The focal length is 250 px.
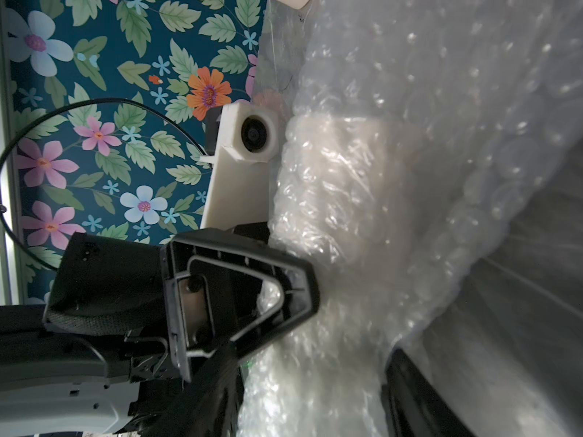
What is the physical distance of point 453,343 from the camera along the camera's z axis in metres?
0.114

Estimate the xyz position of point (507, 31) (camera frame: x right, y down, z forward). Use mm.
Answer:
(58, -47, 62)

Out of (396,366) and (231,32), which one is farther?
(231,32)

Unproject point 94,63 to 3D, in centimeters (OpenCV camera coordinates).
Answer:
(-36.9, -27.2, 46.7)

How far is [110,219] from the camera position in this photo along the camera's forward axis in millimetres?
583

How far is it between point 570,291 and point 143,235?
2.334 feet

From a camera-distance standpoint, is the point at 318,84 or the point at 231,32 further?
the point at 231,32

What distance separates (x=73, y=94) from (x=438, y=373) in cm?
66.8

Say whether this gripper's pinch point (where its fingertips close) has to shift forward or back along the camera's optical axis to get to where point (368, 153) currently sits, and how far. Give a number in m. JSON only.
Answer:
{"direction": "back", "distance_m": 0.022}

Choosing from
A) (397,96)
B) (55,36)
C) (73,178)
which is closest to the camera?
(397,96)

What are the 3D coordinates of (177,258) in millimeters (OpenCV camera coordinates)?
(-54, 17, 118)

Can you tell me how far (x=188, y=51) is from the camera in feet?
1.656

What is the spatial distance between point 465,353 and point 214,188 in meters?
0.155

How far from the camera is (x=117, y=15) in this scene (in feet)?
1.474

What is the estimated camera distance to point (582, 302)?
0.253 feet

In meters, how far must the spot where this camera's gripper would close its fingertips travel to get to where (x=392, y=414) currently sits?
0.035

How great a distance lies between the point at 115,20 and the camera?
0.451m

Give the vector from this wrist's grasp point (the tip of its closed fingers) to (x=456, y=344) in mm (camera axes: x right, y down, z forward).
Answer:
(73, 6, 16)

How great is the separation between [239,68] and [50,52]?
1.085ft

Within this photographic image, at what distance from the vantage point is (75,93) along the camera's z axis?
1.558 feet

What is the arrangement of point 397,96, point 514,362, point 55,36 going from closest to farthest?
point 397,96 < point 514,362 < point 55,36

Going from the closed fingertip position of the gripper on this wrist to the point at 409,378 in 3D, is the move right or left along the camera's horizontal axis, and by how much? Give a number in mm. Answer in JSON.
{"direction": "right", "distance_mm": 34}

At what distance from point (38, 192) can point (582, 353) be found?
75.9cm

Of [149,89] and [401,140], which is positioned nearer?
[401,140]

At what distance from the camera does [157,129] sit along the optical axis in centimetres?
54.1

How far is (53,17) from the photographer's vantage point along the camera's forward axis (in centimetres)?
42.7

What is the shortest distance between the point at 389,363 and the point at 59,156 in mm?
672
